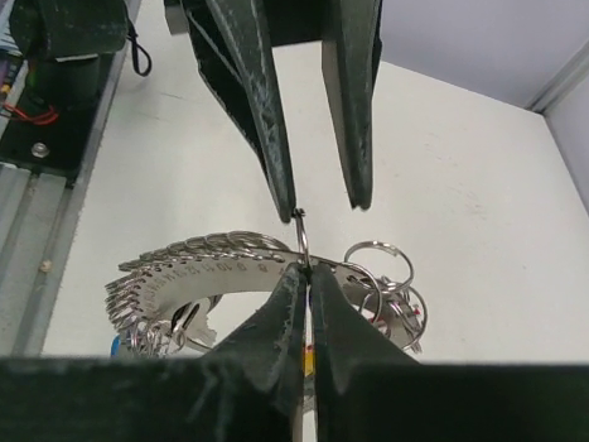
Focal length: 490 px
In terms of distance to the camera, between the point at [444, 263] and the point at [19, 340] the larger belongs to the point at [444, 263].
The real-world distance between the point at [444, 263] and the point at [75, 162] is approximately 41 cm.
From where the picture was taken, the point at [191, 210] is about 49 cm away.
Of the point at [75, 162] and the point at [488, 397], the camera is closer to the point at [488, 397].
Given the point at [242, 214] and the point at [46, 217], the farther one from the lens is the point at [242, 214].
